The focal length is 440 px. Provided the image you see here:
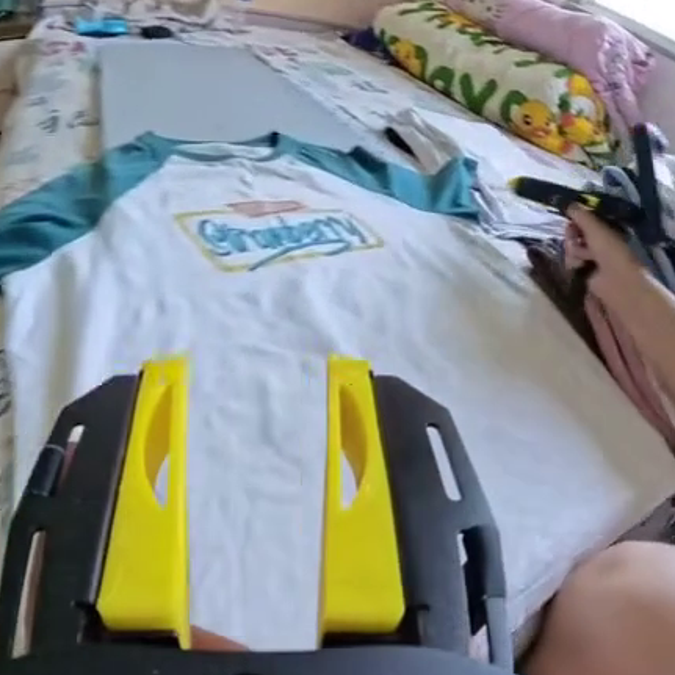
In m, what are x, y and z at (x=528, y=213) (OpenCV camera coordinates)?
(0.316, -0.199, 0.677)

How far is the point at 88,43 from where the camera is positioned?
0.978 meters

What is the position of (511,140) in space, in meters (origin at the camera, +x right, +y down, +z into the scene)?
(0.533, -0.578, 1.198)

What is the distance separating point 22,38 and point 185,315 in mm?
1454

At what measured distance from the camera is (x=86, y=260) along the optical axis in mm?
341

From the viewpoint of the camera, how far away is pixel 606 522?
301mm

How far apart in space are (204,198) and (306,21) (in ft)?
6.466

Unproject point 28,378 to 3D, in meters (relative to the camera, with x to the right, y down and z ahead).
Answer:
(-0.216, 0.028, 0.257)

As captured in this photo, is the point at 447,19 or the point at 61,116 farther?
the point at 447,19

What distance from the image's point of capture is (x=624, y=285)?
1.399 ft

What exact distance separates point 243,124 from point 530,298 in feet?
1.683

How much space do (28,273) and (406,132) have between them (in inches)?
27.37

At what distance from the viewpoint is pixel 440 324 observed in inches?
16.11

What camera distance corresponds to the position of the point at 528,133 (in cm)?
123.5

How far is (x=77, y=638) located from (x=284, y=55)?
60.10 inches

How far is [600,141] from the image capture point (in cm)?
134.5

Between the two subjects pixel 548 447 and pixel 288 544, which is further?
pixel 548 447

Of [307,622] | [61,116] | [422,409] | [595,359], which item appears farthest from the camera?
[61,116]

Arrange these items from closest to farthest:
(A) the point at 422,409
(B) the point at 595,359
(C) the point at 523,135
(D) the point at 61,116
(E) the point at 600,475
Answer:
(A) the point at 422,409, (E) the point at 600,475, (B) the point at 595,359, (D) the point at 61,116, (C) the point at 523,135

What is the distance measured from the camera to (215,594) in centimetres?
19.3

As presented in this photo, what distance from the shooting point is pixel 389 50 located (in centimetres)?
157.8

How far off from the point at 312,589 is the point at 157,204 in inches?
15.57

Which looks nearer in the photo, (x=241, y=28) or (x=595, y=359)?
(x=595, y=359)
